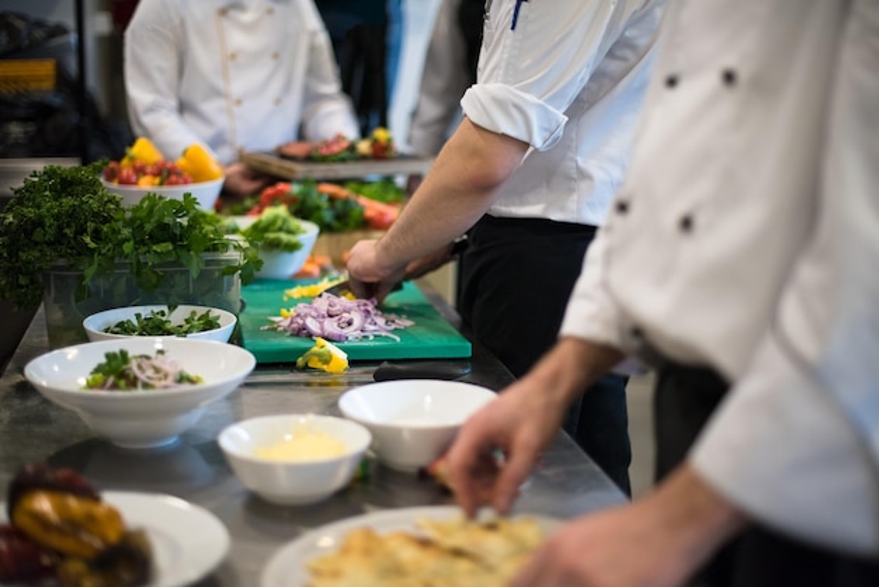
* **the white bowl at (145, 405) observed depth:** 185.6 centimetres
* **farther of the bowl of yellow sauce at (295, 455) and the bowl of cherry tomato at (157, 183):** the bowl of cherry tomato
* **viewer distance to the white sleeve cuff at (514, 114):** 215.6 centimetres
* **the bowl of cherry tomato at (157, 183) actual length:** 18.5 centimetres
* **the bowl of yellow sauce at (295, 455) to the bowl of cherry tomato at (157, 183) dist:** 105.6 centimetres
